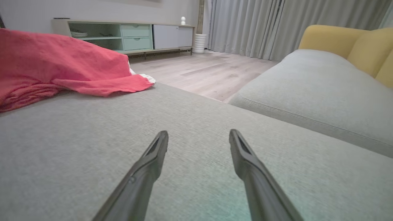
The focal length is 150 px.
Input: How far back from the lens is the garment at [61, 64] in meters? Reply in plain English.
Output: 0.246 m, roughly.
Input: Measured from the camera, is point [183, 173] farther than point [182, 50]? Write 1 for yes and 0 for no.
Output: 0
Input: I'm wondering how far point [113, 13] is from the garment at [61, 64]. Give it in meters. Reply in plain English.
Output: It comes to 2.293 m.
